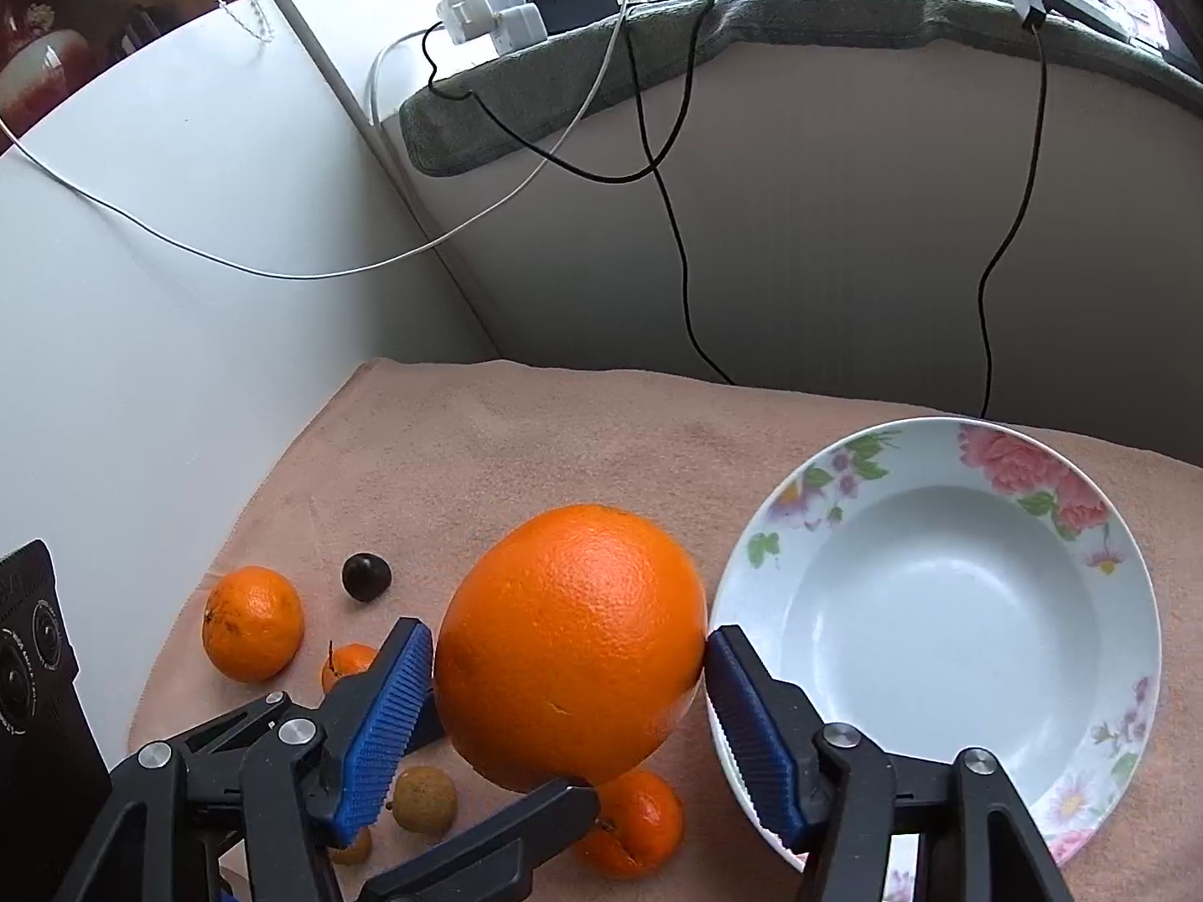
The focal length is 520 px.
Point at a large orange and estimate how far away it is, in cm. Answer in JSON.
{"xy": [571, 636], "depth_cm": 10.0}
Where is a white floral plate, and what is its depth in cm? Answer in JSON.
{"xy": [944, 583], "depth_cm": 15.8}
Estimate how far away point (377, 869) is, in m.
0.18
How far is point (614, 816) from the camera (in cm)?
13.9
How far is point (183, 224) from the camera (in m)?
0.27
